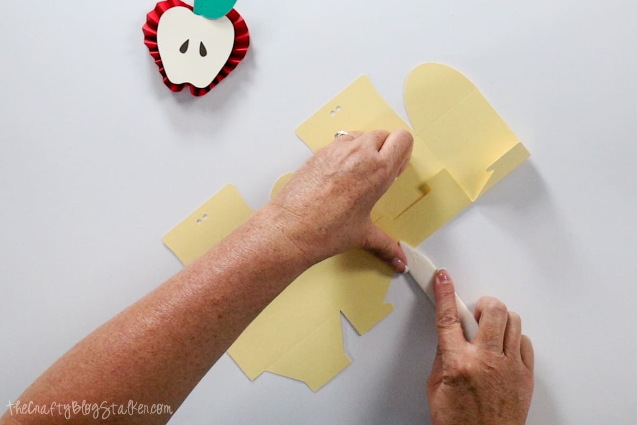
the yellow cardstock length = 301 mm
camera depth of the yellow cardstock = 543 mm
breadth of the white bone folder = 22 mm
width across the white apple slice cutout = 66 mm
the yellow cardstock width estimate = 134 mm
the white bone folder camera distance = 544 mm
